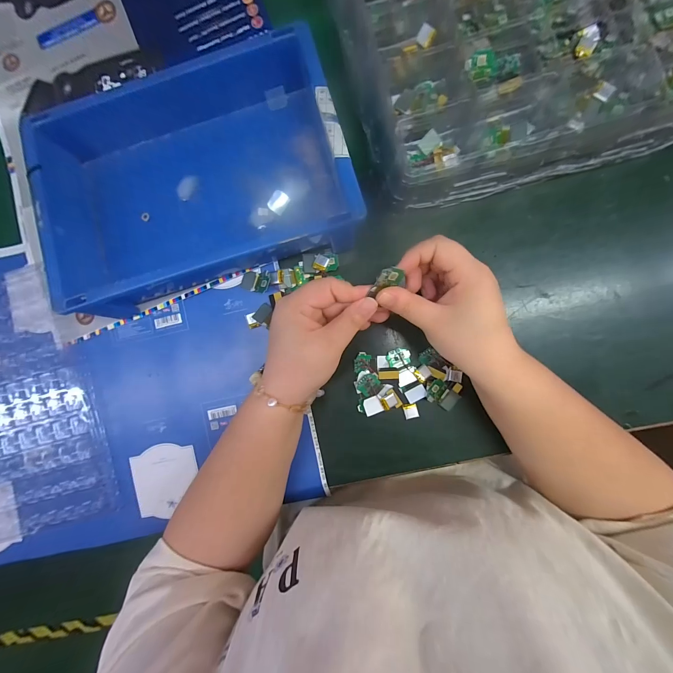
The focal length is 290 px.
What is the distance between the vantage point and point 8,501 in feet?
1.111

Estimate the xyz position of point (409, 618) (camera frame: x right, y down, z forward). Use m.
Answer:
(0.045, 0.173, 0.179)

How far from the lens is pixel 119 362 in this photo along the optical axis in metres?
0.335

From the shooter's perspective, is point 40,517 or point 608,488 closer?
point 608,488

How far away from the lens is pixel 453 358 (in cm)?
24.3

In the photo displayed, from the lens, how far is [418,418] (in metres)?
0.315

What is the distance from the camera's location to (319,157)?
1.043 feet

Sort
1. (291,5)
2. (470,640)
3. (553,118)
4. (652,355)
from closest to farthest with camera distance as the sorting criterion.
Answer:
(470,640) → (553,118) → (652,355) → (291,5)

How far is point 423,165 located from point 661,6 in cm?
26.1

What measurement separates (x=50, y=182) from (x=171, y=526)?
1.186 ft

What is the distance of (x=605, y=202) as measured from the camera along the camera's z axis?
0.309 meters

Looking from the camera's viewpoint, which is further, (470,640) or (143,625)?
(143,625)

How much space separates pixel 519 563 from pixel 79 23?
0.734m

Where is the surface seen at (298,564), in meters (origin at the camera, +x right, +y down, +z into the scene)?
(-0.028, 0.168, 0.214)

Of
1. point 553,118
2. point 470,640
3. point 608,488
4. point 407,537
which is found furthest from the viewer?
point 553,118

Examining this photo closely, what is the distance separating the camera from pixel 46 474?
0.336m

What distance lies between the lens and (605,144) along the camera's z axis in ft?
0.886

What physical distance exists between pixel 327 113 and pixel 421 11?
14.1 cm

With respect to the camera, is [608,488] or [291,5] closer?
[608,488]

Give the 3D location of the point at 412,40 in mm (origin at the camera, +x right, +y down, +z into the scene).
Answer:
(74, -292, 287)

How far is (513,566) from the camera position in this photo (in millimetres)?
177

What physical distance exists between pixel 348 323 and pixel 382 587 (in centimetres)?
18.0

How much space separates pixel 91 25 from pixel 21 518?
2.043 feet
